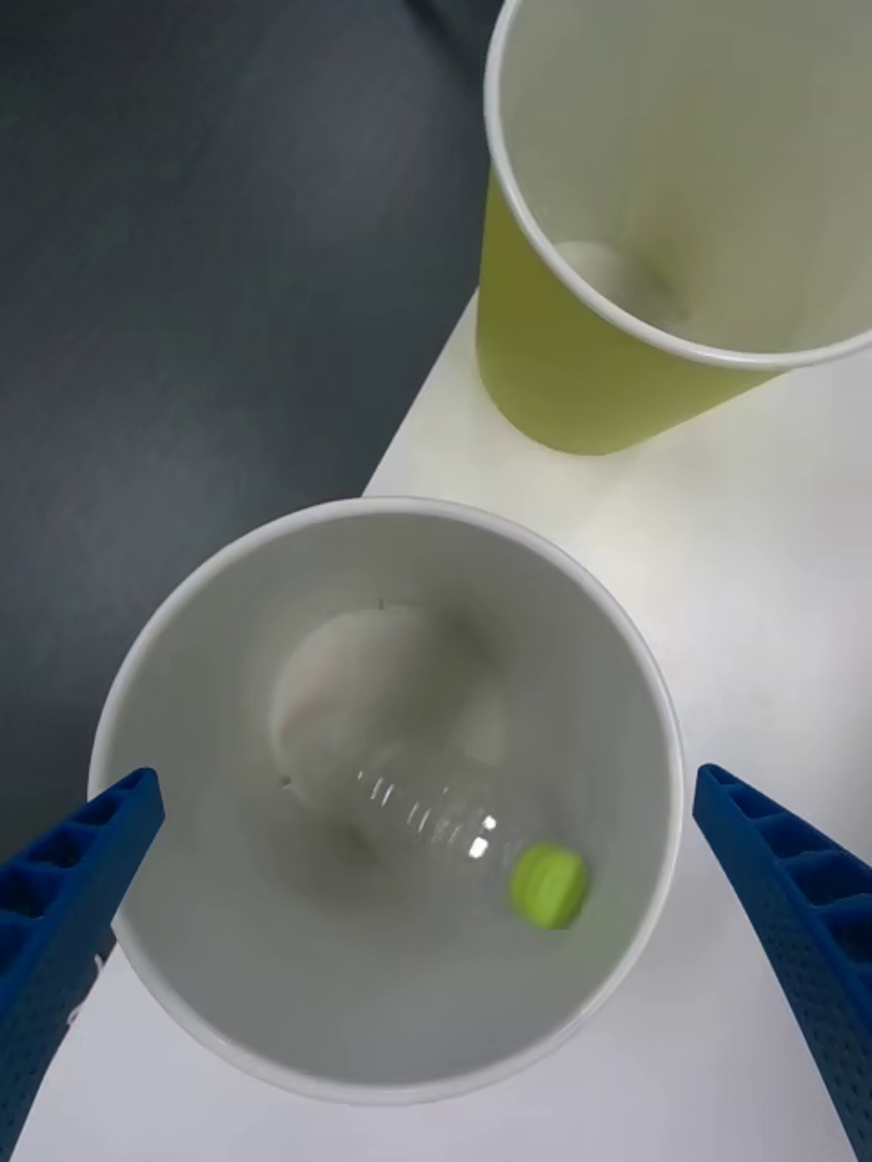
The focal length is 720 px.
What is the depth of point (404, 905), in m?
0.375
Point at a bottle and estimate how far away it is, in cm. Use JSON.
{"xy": [476, 825], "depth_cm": 42.9}
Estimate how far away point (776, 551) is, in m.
0.505
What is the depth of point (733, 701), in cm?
49.3
